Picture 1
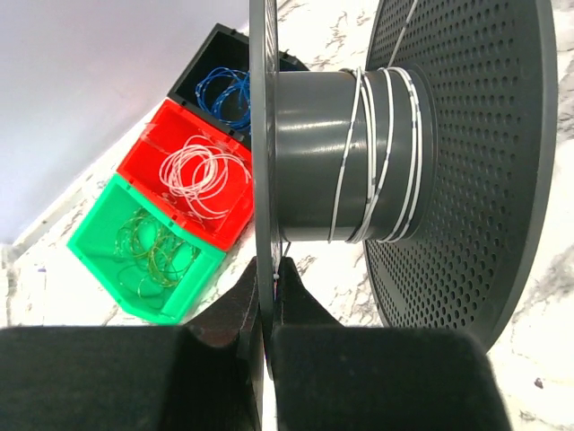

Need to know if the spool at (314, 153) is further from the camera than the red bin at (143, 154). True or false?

False.

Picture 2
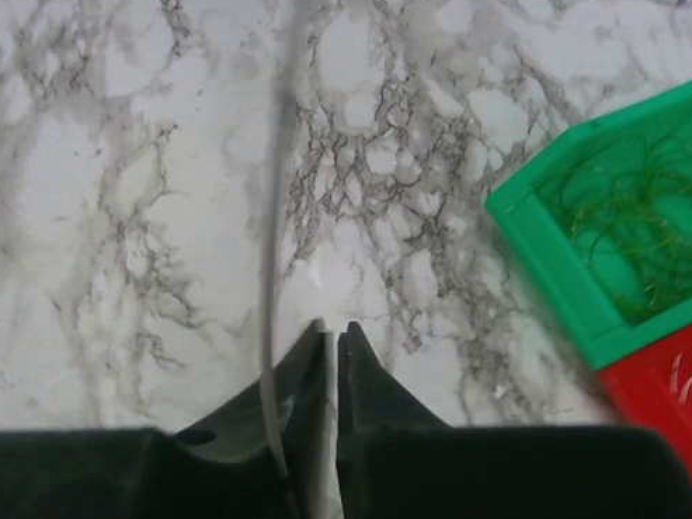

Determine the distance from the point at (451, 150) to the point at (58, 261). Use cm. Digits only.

27.0

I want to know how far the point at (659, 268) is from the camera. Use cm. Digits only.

35.7

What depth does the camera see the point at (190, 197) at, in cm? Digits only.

36.6

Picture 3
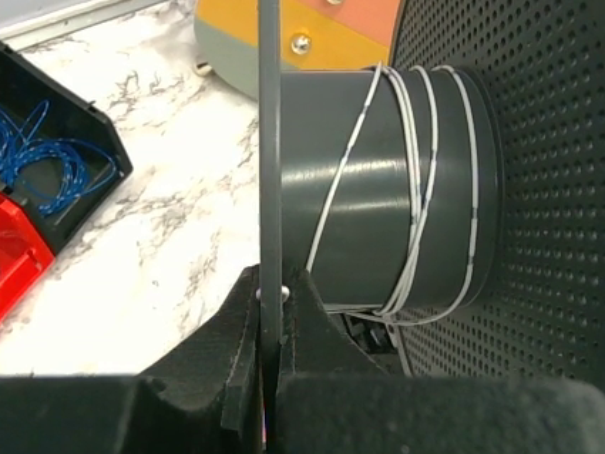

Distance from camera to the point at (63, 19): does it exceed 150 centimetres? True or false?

False.

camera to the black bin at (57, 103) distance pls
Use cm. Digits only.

51.3

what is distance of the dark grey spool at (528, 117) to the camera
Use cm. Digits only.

14.0

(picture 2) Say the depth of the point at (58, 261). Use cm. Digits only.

34.3

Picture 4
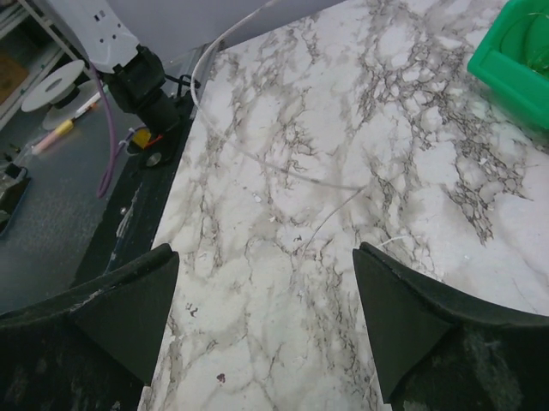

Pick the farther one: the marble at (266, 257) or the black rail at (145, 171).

black rail

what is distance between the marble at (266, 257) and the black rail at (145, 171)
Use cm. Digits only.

31.2

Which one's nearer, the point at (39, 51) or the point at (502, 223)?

point at (502, 223)

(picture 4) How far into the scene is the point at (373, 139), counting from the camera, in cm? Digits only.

39.8

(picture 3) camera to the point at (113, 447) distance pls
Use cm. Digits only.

3.7

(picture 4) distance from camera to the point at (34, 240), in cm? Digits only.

58.4

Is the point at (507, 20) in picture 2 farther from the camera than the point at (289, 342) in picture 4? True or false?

True.

